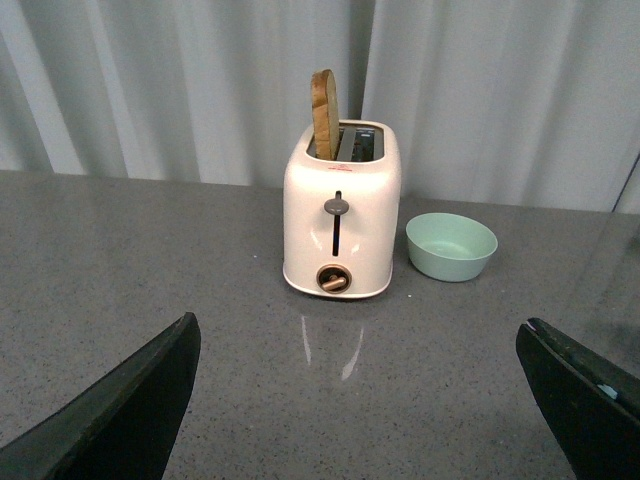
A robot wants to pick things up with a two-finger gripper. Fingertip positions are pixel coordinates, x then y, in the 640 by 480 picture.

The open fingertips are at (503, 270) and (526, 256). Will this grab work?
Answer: No

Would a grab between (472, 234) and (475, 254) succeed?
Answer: No

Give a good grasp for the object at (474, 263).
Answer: [[463, 255], [506, 258]]

